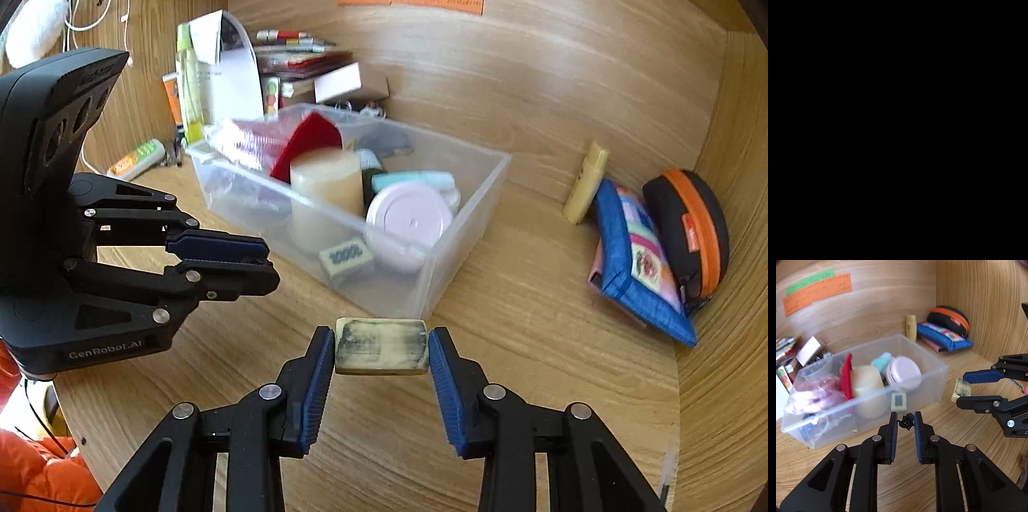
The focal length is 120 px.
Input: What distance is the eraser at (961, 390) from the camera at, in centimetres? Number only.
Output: 14.1
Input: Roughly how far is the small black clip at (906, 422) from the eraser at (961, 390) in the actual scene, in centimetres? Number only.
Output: 8.3
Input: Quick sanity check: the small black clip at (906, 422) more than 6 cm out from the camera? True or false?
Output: True.
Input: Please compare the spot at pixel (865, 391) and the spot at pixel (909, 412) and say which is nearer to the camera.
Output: spot at pixel (865, 391)
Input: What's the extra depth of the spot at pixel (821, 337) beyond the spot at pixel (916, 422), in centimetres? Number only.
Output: 16.1
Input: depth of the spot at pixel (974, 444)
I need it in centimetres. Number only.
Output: 14.0
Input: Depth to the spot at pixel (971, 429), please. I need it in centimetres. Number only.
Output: 15.9
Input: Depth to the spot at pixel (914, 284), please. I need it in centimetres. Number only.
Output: 29.9
